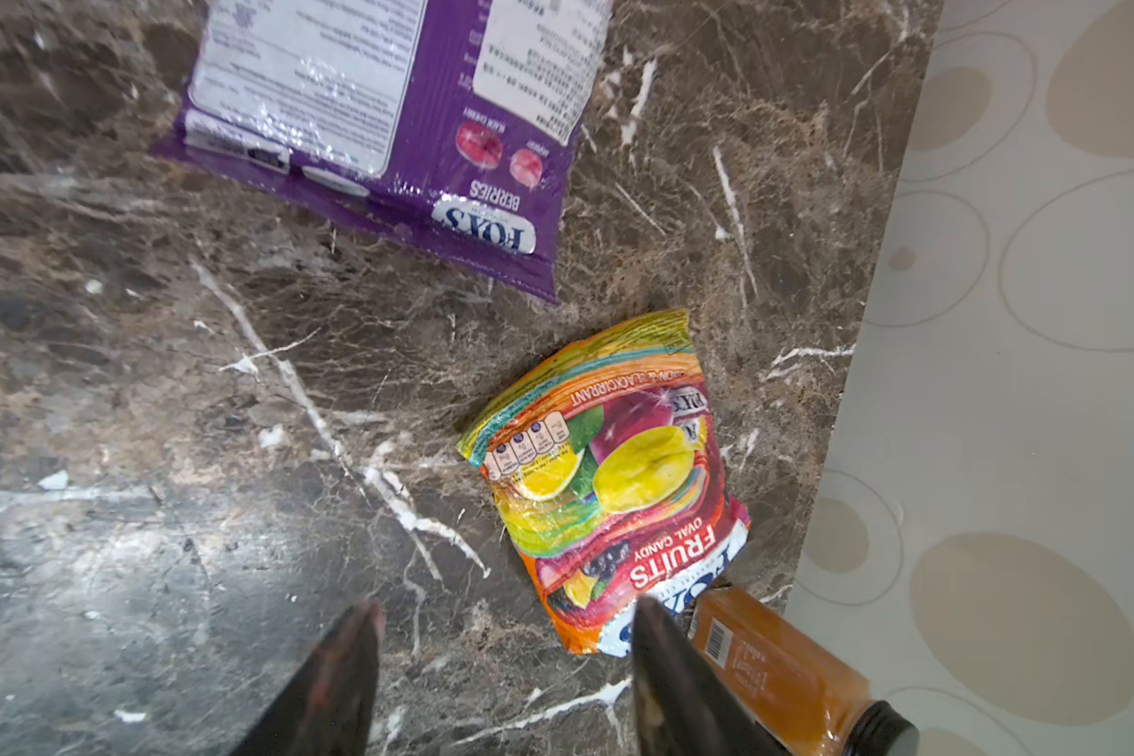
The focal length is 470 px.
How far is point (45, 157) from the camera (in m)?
0.13
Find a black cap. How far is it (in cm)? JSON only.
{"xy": [882, 747], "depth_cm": 21.4}
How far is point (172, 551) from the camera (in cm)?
16.2
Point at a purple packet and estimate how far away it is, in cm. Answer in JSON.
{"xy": [400, 91], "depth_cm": 14.4}
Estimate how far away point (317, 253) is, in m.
0.17
